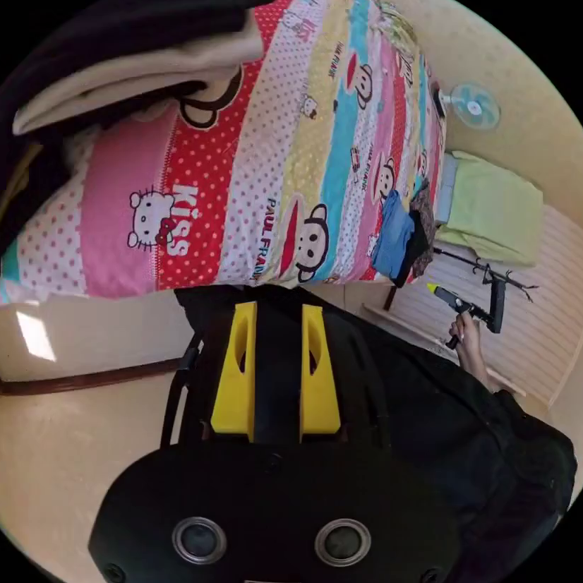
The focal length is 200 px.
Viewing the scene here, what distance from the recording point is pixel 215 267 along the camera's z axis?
0.896 ft

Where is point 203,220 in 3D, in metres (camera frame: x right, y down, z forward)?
(-0.111, -0.093, 0.233)

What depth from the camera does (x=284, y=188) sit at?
30.1 cm

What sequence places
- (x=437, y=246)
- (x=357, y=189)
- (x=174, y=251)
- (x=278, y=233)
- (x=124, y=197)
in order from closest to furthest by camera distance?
(x=124, y=197), (x=174, y=251), (x=278, y=233), (x=357, y=189), (x=437, y=246)

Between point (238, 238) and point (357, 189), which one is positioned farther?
point (357, 189)

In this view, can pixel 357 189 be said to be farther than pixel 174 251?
Yes

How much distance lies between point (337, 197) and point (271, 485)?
45.1 cm

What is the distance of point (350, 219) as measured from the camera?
1.496 ft

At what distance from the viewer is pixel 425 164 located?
0.682 m

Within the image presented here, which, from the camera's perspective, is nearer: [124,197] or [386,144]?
[124,197]

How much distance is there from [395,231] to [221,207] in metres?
0.593

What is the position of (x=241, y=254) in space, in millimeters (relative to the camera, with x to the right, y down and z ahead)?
(-75, -56, 289)

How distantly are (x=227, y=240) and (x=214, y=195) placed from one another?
0.064m

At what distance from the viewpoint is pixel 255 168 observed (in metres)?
0.255

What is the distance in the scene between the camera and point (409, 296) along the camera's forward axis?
2173mm

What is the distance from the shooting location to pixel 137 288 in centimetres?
21.5

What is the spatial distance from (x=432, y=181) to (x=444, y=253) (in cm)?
126.1

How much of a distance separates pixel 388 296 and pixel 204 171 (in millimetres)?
2597

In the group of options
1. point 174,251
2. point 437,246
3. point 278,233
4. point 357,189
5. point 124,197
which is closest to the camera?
point 124,197

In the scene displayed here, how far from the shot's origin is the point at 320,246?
40.0 centimetres

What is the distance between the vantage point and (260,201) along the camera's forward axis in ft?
0.908

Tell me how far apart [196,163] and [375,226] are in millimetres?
492

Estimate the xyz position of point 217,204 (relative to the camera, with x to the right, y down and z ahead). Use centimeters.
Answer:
(-9.5, -11.6, 23.7)
